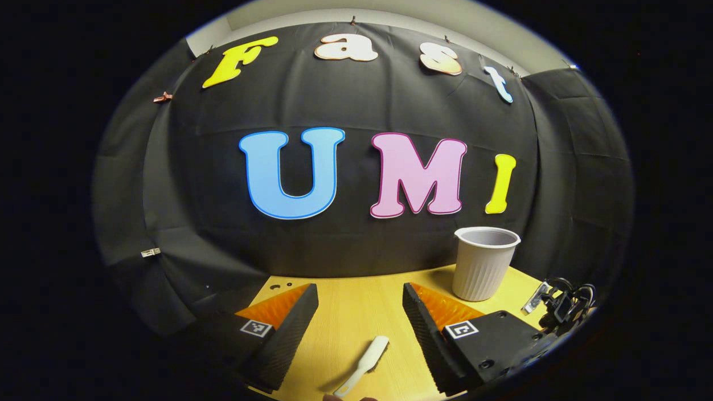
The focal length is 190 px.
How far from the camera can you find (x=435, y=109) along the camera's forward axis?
0.53 m

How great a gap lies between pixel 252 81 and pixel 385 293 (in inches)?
39.90

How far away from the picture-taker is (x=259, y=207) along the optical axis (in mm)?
539

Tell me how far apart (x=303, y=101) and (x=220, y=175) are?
401mm

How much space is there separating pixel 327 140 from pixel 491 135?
0.67 m

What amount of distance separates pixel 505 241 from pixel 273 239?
839 millimetres

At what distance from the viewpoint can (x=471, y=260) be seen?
0.45m

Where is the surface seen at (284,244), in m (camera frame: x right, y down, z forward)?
(-0.258, 0.178, 0.598)

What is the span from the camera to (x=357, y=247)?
0.63 m

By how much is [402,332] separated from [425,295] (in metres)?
0.43

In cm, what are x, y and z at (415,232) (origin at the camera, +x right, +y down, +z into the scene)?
(21.7, 13.1, 63.5)

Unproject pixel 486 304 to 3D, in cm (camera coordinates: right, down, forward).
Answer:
(44.5, 40.2, 40.5)

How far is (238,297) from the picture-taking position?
53.8cm

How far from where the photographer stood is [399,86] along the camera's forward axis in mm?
496

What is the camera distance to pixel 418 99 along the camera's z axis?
51.5 centimetres

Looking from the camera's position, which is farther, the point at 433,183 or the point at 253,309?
the point at 433,183

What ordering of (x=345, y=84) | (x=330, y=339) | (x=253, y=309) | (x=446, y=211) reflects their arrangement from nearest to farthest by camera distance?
1. (x=253, y=309)
2. (x=330, y=339)
3. (x=345, y=84)
4. (x=446, y=211)

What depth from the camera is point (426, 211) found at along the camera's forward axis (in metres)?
0.62

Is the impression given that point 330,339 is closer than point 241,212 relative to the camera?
Yes

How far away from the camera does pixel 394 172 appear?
571 mm

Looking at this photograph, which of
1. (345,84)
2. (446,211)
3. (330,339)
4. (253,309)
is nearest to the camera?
(253,309)

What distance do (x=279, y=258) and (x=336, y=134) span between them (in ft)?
1.76
